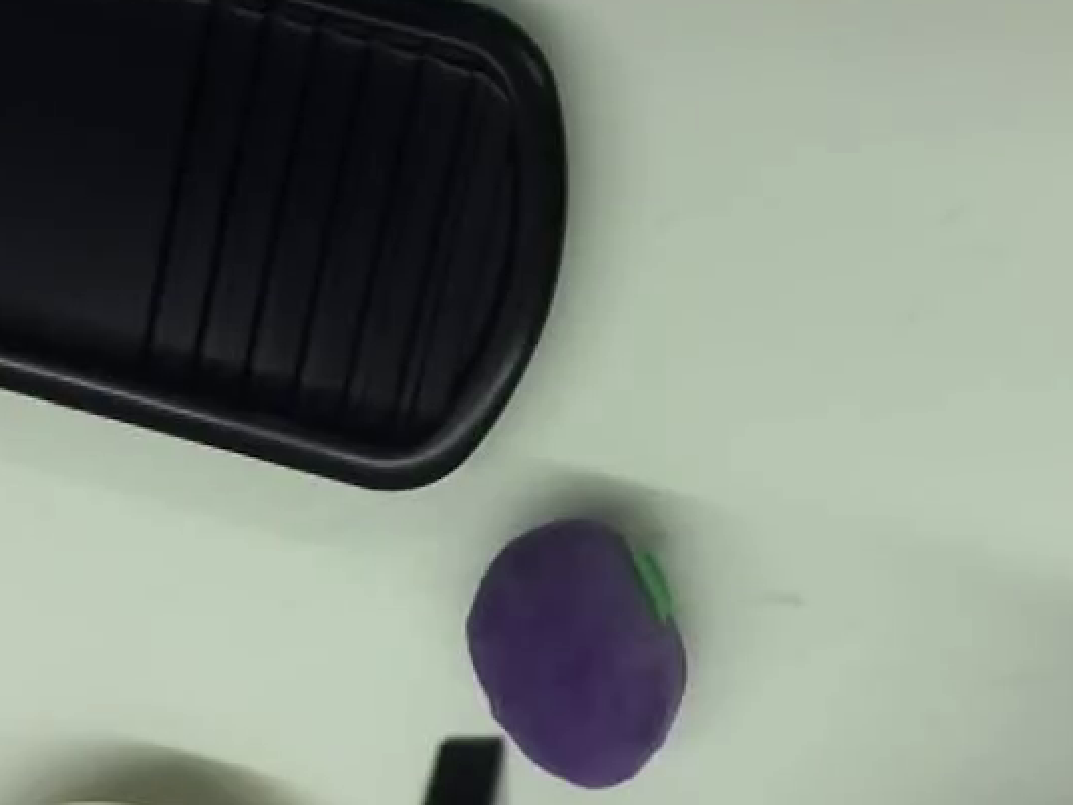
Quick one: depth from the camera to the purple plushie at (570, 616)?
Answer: Estimated at 45.3 cm.
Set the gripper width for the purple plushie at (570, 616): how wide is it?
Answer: It measures about 6.3 cm.
